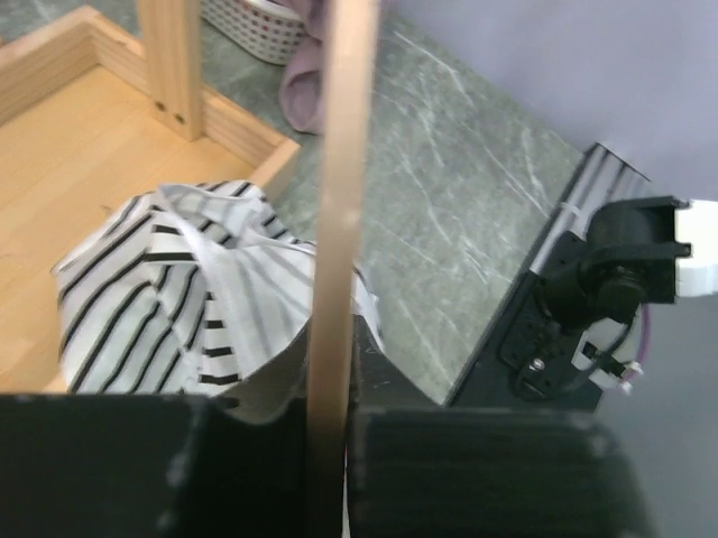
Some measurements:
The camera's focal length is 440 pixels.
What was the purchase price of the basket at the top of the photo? The photo cannot show its price.
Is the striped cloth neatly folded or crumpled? The striped cloth is crumpled.
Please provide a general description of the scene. A light wooden structure stands on the left with a piece of fabric draped over its edge, and a blurred beige bar rises through the foreground between the dark gripper jaws. Behind it are a greenish-grey marbled surface, part of a light-coloured basket and a mauve cloth. On the right, a black mechanical device is mounted on a dark base with metal rails.
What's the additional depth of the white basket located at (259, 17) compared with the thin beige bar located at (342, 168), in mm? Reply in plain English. My estimate is 367mm.
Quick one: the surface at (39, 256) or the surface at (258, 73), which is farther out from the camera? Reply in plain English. The surface at (258, 73).
